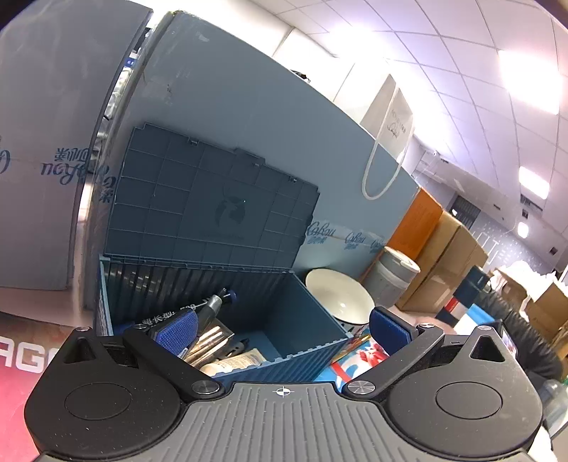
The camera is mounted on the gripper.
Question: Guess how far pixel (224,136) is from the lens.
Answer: 0.193 metres

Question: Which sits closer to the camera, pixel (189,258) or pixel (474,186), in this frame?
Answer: pixel (189,258)

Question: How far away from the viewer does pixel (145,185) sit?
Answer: 0.166 metres

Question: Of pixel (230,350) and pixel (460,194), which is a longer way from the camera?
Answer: pixel (460,194)

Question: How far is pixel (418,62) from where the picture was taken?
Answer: 2.256 metres

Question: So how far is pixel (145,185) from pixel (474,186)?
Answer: 6.547 metres

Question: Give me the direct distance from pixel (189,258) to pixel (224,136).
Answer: 0.104 metres

